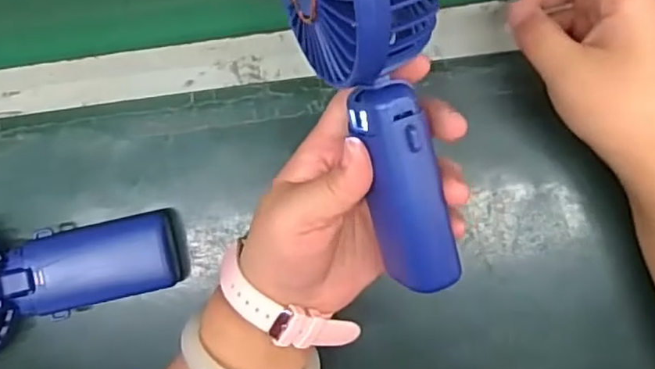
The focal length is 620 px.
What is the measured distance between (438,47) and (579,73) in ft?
0.295

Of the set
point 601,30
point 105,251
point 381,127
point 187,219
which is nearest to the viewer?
point 381,127

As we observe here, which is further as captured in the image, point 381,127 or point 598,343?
point 598,343

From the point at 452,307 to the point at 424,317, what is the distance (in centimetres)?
1.8

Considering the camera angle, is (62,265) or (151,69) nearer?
(62,265)

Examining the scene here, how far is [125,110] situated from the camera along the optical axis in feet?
1.236

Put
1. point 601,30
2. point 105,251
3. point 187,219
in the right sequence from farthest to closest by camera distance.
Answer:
point 187,219 > point 105,251 > point 601,30

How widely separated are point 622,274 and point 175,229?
26.4 cm

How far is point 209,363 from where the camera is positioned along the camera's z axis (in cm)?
31.4

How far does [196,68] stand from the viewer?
377 mm

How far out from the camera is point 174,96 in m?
0.377

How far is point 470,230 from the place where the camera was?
37.4cm

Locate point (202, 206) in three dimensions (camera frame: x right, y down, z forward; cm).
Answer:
(-7.7, 1.4, 37.8)

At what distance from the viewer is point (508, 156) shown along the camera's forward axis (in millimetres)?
374

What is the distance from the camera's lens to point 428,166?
10.67 inches

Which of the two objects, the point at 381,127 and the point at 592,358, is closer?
the point at 381,127

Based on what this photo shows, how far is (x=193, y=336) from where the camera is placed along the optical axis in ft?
1.055

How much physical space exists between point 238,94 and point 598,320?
249 millimetres

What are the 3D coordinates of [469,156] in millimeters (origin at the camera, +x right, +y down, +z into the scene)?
(83, -16, 373)

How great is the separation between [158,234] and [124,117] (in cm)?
8.1

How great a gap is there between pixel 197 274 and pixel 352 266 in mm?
108

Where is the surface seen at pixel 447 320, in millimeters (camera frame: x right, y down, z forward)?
(69, 79, 371)

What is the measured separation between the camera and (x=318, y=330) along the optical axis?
316 mm
